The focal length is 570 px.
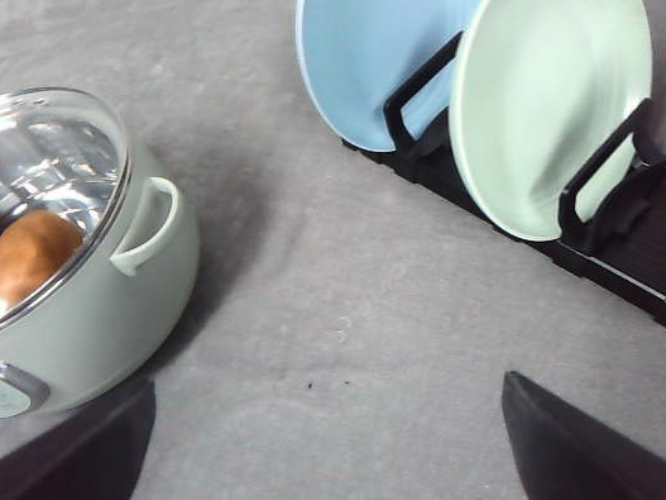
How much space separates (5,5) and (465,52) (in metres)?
0.86

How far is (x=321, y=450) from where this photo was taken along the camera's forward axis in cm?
39.8

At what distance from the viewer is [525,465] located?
4.47 inches

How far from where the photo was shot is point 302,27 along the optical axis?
43.0 centimetres

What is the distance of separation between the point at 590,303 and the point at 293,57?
0.43 meters

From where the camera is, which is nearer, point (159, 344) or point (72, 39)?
point (159, 344)

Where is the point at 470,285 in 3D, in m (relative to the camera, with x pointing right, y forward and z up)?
(0.108, 0.449, -0.028)

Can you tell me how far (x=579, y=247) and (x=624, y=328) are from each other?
0.06 m

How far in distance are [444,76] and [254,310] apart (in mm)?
279

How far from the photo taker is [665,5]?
1.874 ft

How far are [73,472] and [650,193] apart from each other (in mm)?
466

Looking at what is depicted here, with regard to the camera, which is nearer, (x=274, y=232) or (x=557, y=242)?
(x=557, y=242)

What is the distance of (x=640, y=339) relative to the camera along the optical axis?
1.304 ft

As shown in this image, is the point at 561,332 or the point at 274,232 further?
the point at 274,232

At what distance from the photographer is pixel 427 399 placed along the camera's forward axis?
1.329 feet

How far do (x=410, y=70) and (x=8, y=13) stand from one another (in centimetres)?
71.3

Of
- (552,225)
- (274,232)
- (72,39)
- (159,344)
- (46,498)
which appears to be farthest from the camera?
(72,39)

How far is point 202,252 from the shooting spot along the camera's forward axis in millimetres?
530

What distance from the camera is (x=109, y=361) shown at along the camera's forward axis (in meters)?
0.42

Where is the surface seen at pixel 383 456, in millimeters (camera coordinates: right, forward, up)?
(34, 388, -140)

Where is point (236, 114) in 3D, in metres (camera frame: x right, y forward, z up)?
(-0.106, 0.630, 0.149)

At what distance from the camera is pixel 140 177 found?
41.8 centimetres

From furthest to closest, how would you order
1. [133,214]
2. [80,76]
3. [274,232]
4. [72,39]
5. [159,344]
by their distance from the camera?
[72,39]
[80,76]
[274,232]
[159,344]
[133,214]
